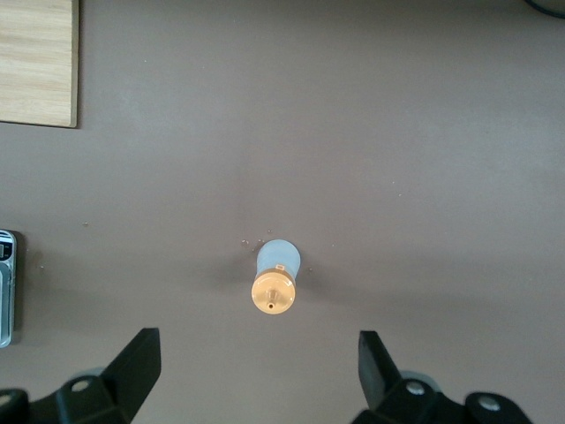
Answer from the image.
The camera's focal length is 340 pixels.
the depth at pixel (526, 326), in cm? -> Around 57.5 cm.
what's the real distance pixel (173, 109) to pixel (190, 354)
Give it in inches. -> The distance is about 16.4 in.
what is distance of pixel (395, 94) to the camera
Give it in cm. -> Approximately 53.3 cm.
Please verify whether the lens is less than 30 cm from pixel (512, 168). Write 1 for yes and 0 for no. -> 0
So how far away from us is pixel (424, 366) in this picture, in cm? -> Looks like 58.8 cm.
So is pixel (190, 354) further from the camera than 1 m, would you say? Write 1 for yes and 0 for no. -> 0
